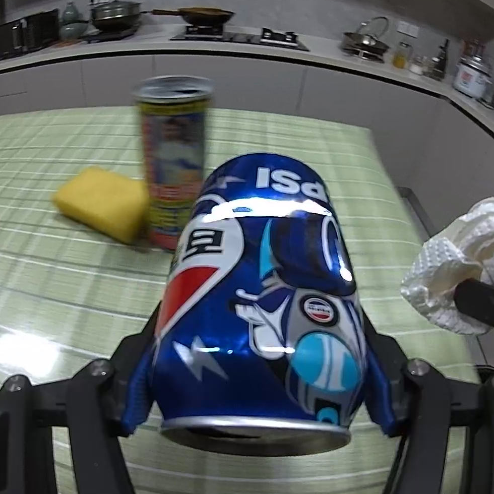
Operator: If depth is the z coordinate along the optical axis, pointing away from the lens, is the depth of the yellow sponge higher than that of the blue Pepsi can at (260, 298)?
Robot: Yes.
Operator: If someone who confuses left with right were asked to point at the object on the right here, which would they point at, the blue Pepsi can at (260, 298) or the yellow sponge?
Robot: The yellow sponge.
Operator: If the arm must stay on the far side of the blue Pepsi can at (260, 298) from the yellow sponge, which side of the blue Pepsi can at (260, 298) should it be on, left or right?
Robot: Right.
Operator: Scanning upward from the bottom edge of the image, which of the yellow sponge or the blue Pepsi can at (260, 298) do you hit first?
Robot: The blue Pepsi can.
